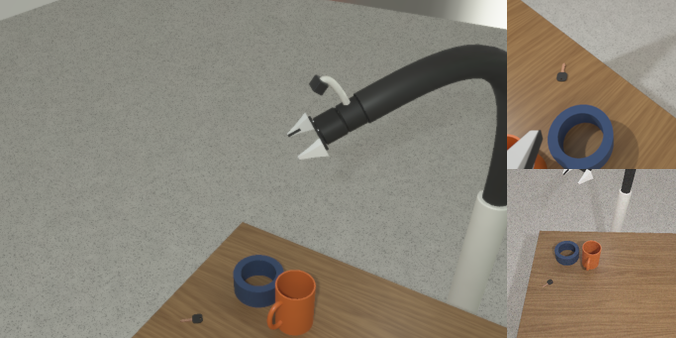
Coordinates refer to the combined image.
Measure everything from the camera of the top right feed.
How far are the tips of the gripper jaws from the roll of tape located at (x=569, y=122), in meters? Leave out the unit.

0.326

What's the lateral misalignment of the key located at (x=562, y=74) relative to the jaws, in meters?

left by 0.118

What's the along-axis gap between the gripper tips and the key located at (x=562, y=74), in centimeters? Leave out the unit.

34.8

